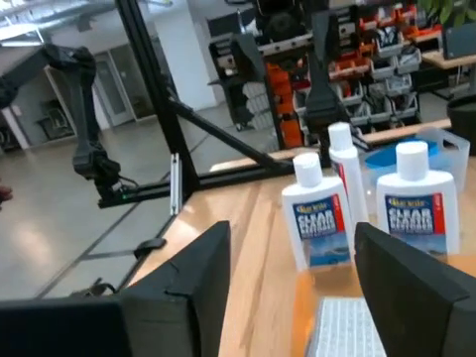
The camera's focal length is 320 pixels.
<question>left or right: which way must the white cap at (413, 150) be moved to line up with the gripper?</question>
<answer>left</answer>
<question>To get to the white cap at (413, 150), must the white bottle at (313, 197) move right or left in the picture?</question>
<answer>right</answer>
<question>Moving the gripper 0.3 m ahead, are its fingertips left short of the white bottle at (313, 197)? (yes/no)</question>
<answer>no</answer>
